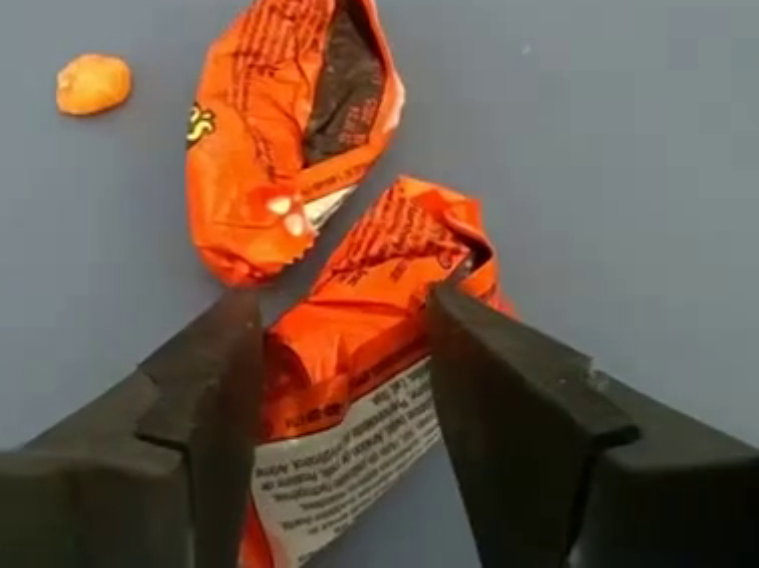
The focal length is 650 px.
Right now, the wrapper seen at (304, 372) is 1.7 cm from the gripper tips.
